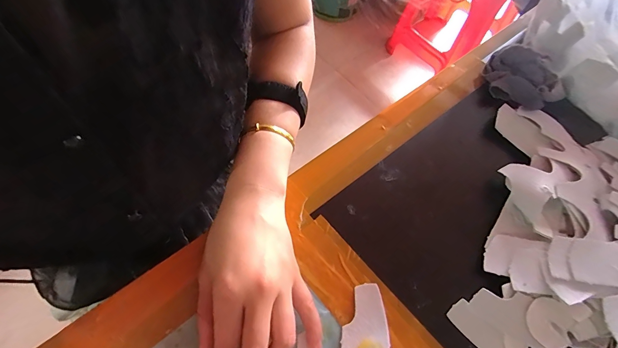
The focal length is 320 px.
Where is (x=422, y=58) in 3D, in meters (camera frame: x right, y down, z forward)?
(0.482, -0.490, 1.348)

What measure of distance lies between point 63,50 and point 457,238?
31.9cm

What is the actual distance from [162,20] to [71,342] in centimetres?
24.4

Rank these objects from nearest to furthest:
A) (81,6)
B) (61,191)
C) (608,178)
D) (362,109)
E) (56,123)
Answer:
(81,6), (56,123), (61,191), (608,178), (362,109)

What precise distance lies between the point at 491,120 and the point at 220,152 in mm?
307

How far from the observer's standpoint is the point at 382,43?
1.528 meters

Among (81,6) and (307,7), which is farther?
(307,7)

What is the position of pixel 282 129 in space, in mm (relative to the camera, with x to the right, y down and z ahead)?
(-25, -42, 298)

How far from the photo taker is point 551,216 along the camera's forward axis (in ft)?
0.975

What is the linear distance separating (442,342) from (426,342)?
1.5 cm

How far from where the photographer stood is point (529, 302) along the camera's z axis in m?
0.259

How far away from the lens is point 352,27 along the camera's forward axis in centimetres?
164.7

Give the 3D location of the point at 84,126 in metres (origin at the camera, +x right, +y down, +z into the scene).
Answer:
(-0.126, -0.027, 0.178)

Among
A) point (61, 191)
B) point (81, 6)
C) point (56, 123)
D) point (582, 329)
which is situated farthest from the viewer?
point (582, 329)

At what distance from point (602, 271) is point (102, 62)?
38.6cm

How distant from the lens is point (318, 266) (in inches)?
10.98

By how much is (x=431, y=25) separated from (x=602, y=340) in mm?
1673

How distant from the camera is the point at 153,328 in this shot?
24.7 centimetres

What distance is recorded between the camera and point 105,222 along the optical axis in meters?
0.236

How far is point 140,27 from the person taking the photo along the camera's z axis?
0.554 ft

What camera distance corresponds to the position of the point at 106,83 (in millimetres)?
170

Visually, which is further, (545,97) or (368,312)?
(545,97)

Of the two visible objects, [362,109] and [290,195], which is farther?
[362,109]
